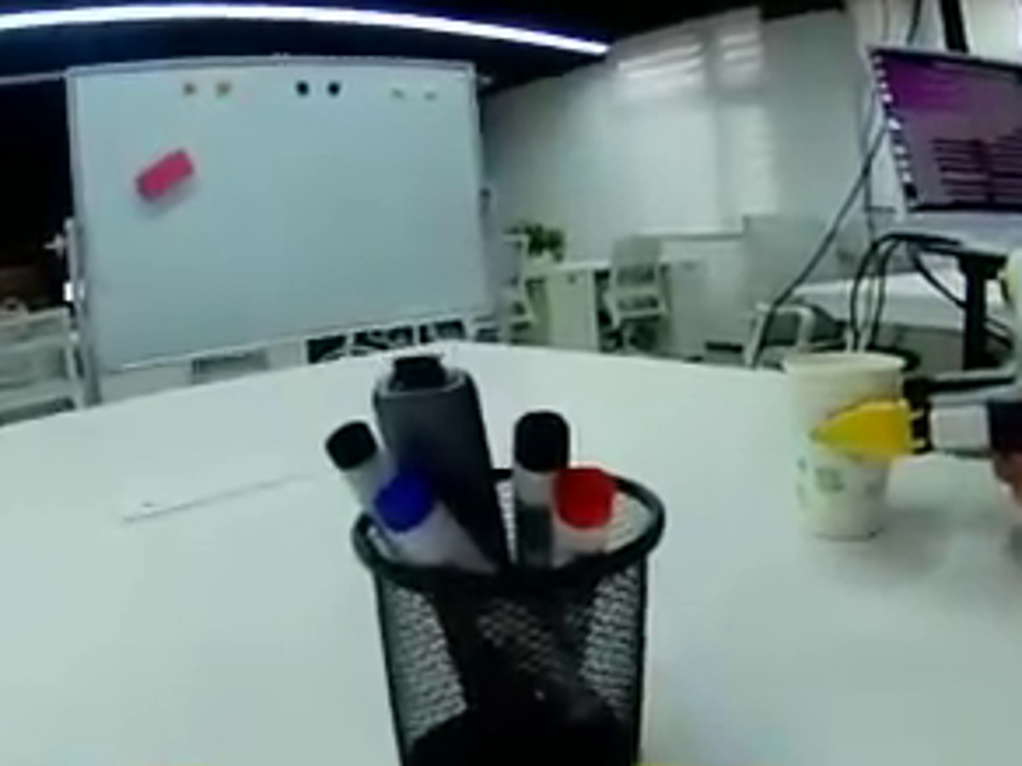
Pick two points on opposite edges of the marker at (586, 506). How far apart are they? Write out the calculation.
Real size: about 2.1 cm
Edge pixels: (586, 466), (586, 554)
Size in the image = 554 - 466 = 88 px
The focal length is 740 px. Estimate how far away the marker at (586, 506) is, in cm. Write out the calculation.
Depth = focal length * real size / size in the image = 740 * 2.1 / 88 = 17.7 cm
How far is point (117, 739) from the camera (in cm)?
26.5
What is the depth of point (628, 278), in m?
4.867
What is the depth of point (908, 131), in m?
0.689
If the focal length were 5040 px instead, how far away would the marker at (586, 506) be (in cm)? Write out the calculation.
Depth = focal length * real size / size in the image = 5040 * 2.1 / 88 = 120.3 cm
